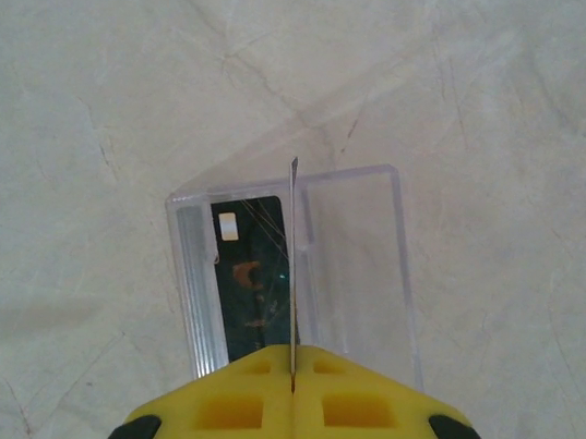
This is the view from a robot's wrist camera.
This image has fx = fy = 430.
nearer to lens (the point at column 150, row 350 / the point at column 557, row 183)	The point at column 150, row 350
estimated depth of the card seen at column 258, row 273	187 mm
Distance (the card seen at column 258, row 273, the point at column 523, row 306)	146 mm
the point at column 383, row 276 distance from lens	215 mm
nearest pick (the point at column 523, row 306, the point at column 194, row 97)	The point at column 194, row 97
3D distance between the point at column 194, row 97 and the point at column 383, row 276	125 mm
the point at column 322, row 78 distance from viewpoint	204 mm
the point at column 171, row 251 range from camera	195 mm
